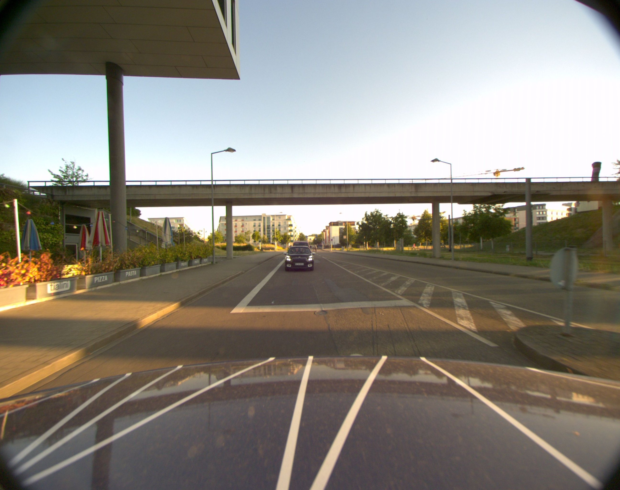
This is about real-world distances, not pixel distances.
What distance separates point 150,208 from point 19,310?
811 inches

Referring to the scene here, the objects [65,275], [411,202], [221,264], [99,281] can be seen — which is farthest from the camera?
[411,202]

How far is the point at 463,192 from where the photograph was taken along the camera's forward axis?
20458 mm

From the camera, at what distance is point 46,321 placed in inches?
184

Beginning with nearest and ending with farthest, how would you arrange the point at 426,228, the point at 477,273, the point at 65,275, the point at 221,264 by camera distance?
the point at 65,275, the point at 477,273, the point at 221,264, the point at 426,228

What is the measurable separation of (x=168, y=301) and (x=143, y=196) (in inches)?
694

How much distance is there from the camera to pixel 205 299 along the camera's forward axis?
6858 mm

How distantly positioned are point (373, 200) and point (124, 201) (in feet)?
61.7

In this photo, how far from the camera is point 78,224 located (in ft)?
67.9

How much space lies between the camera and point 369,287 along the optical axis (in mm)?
8126

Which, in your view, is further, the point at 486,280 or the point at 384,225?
the point at 384,225

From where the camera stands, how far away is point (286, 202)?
21.5 metres

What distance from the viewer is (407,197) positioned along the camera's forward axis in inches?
805

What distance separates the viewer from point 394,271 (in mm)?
13041

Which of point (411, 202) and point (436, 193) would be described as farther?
point (411, 202)

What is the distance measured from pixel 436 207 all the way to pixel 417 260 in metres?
6.16

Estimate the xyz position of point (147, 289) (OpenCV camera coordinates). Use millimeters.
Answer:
(-6000, 1525, 7977)

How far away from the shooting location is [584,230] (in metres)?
29.8

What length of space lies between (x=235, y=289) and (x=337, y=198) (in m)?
14.2

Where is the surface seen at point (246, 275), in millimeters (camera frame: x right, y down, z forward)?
(-3488, 1526, 11676)

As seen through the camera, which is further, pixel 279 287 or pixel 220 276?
pixel 220 276

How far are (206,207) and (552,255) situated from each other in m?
35.1

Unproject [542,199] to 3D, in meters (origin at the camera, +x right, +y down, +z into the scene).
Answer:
(24.20, -5.02, 22.73)
